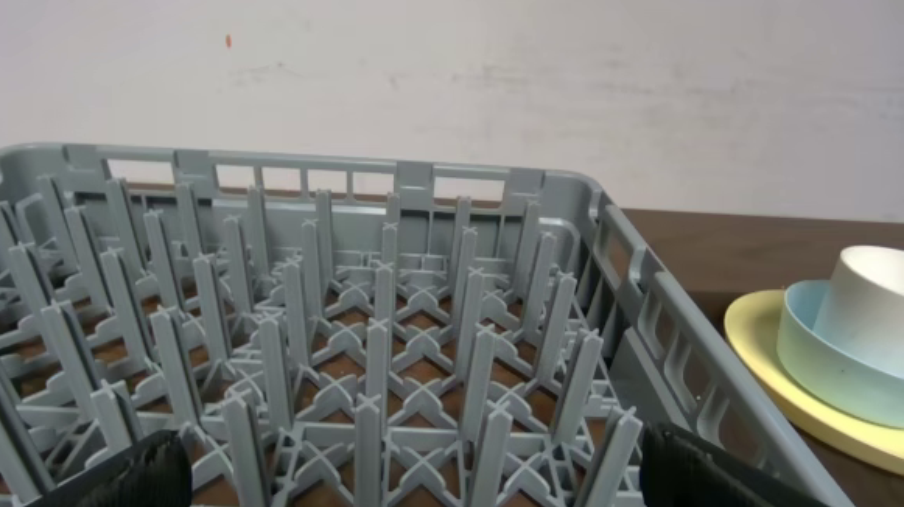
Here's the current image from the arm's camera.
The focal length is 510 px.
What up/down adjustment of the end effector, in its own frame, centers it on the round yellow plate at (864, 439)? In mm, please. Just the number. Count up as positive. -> -145
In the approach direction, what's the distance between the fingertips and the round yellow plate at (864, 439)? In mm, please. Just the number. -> 153
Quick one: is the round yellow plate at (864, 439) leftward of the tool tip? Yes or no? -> no
